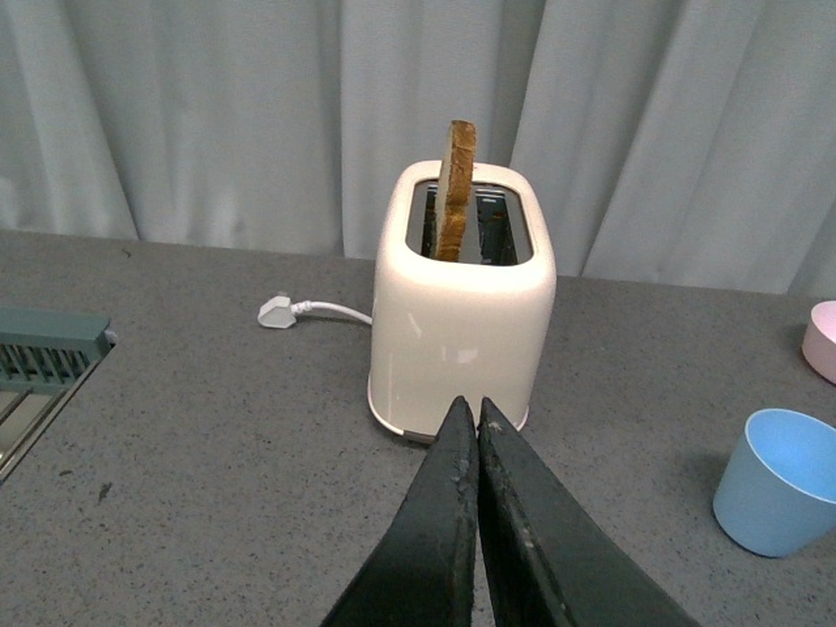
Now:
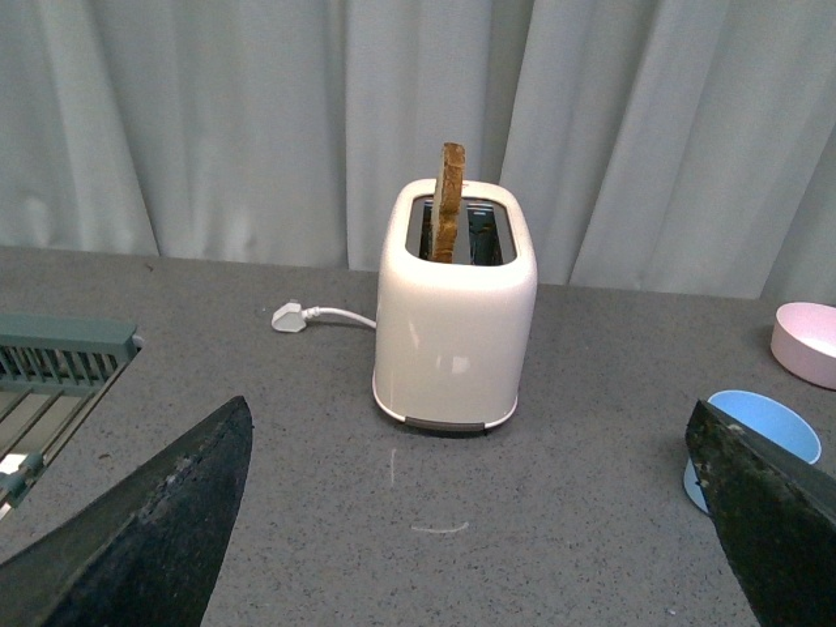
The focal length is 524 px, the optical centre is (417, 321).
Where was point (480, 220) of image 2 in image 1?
[489, 207]
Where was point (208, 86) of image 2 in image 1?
[187, 53]
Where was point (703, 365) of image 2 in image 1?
[729, 369]
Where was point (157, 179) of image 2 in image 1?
[134, 157]
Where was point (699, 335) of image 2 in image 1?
[723, 334]
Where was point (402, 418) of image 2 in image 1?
[400, 432]
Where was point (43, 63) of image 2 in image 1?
[0, 22]
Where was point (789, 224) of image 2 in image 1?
[826, 214]
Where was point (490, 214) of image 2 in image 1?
[501, 202]
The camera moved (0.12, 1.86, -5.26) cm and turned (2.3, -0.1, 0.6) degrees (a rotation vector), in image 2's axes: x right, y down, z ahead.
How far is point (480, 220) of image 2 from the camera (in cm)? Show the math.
Same point in image 1: (489, 207)
Lens distortion: small
Without the rotation = (489, 207) rotated by (-2.3, 0.1, -0.6) degrees = (488, 228)
Disparity in x = 488 - 480 = 8 px, too small to triangulate
Depth by eye ~ 52.3 cm
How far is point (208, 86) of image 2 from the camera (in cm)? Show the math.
Same point in image 1: (187, 53)
Lens distortion: small
Without the rotation = (187, 53) rotated by (-2.3, 0.1, -0.6) degrees = (190, 82)
Disparity in x = 190 - 208 = -18 px
Pixels from centre = 190 - 417 = -227 px
Depth = (focal length * move right - pixels from centre * move ahead) / disparity = (524 * 0.12 - (-227) * (-5.26)) / (-18) = (62.88 - 1194.02) / (-18) = -1131.14 / (-18) = 62.8 cm
